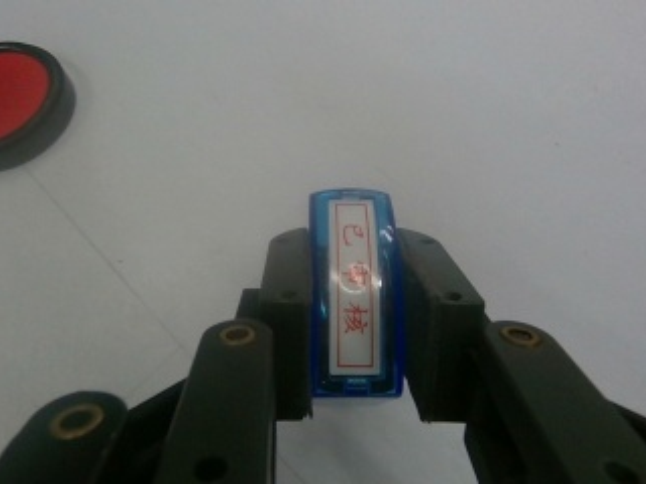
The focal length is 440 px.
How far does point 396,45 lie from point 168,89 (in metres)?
0.117

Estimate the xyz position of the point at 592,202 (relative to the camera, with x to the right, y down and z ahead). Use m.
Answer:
(0.114, -0.017, 0.188)

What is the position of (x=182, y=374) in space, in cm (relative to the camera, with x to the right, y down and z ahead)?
(-5.2, 4.9, 16.1)

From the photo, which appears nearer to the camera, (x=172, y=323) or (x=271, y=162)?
(x=172, y=323)

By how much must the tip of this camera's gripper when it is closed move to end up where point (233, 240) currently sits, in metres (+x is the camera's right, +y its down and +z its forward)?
(-0.043, -0.007, 0.070)

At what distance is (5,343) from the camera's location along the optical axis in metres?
0.167

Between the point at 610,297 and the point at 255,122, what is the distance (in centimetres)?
16.7

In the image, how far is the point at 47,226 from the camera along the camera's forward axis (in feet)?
0.611

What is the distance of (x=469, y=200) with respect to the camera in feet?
0.617

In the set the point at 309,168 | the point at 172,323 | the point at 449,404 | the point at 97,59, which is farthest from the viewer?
the point at 97,59

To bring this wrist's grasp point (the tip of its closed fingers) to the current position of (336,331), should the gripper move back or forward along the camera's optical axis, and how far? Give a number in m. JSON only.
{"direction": "back", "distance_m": 0.033}

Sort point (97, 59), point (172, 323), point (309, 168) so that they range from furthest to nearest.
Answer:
point (97, 59), point (309, 168), point (172, 323)

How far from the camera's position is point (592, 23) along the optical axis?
22.8 centimetres

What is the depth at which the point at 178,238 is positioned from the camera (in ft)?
0.600

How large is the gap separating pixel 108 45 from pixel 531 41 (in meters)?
0.220

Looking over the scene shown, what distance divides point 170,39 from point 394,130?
12.9 cm

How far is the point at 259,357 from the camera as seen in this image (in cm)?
6.1

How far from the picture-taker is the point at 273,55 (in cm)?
22.2

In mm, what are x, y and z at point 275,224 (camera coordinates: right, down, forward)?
(-20, -7, 185)

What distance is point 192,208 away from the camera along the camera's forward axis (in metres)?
0.189

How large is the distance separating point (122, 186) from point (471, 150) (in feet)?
0.516

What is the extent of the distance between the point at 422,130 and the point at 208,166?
0.325 ft

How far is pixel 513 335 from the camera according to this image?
0.222ft

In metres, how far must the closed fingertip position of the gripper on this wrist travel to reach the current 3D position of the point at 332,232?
0.030

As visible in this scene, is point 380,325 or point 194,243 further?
point 194,243

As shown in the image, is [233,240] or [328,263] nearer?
[328,263]

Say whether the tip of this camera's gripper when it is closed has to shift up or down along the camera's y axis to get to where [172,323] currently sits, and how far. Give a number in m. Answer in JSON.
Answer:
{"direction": "down", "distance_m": 0.025}
